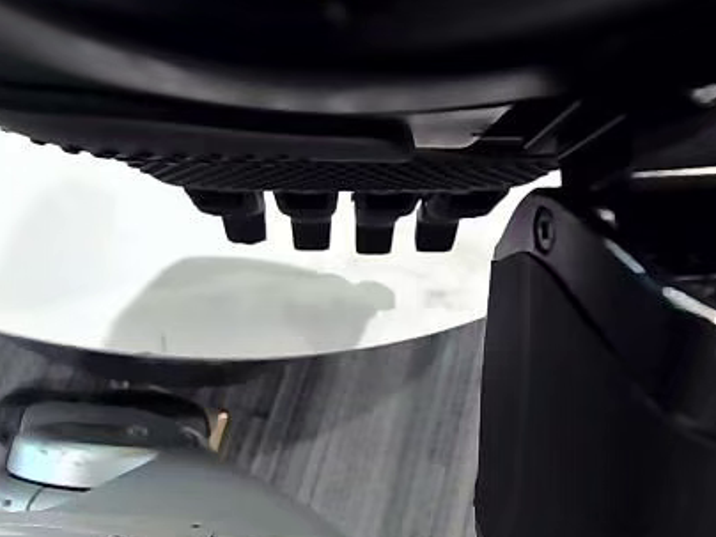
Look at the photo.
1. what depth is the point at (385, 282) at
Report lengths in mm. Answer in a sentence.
Looking through the camera, the point at (385, 282) is about 237 millimeters away.
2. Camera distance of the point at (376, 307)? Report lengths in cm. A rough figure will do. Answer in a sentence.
Seen from the camera, the point at (376, 307) lies at a depth of 23 centimeters.
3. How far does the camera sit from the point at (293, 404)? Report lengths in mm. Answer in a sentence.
The depth of the point at (293, 404) is 696 millimeters.
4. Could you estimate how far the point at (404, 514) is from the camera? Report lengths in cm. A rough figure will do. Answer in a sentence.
From the lens, the point at (404, 514) is about 71 centimeters away.
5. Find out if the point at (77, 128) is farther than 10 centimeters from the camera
No
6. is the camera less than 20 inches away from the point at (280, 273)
Yes
